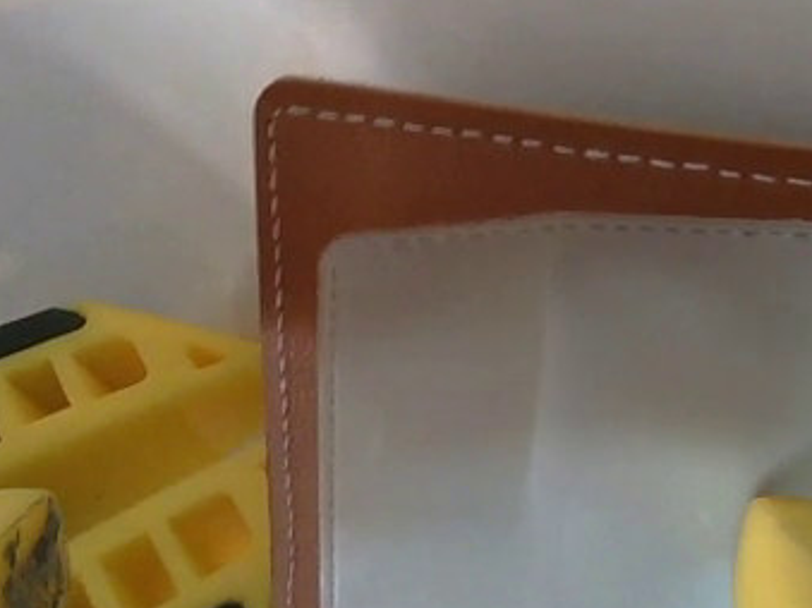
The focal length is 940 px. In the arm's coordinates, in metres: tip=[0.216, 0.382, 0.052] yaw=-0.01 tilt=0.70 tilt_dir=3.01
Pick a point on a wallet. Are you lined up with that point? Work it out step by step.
Wallet: pixel (561, 336)
Going straight down, the gripper lands at: (493, 459)
Gap right in the picture ~ 0.005 m
Gap up in the picture ~ 0.015 m
Picture right, in the arm's axes = (cos(yaw), sin(yaw)) = (cos(-0.01), sin(-0.01)) = (1.000, -0.010)
Picture up, in the arm's axes = (-sin(yaw), cos(yaw)) = (0.010, 1.000)
Move = gap right * picture right + gap up * picture up = 0.005 * (1.000, -0.010) + 0.015 * (0.010, 1.000) = (0.005, 0.015) m
New position = tip + move = (0.216, 0.382) + (0.005, 0.015) = (0.221, 0.397) m
Distance to move = sqrt(0.005**2 + 0.015**2) = 0.016 m
Lined up (within 0.02 m)? 0.016 < 0.02, so yes
